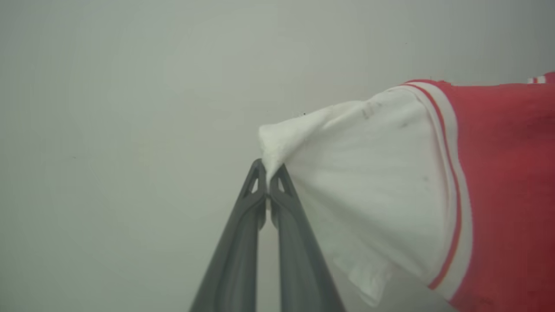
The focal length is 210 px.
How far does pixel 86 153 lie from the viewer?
16.86 inches

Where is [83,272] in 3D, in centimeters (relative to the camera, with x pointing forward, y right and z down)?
(43.3, -41.9, 26.8)

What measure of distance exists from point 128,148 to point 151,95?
0.404ft

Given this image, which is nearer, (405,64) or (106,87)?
(106,87)

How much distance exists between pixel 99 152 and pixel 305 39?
0.515 meters

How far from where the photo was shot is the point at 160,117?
44.8cm

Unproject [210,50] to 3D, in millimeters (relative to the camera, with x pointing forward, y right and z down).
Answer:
(462, -145, -217)

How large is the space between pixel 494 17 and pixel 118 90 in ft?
3.152

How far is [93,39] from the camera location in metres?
0.376

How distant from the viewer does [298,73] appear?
48.5 cm

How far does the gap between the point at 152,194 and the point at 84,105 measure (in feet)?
0.716

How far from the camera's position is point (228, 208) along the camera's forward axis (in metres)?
0.464

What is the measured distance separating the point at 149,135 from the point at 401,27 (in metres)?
0.643

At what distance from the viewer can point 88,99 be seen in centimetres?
40.3

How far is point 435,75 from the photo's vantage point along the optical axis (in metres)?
0.518

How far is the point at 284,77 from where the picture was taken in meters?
0.481

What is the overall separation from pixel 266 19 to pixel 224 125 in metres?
0.261

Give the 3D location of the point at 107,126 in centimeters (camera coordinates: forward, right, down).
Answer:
(43.1, -35.2, -4.7)

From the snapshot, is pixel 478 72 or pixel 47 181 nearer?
pixel 47 181

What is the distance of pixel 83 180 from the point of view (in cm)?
42.9

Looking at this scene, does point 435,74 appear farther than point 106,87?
Yes
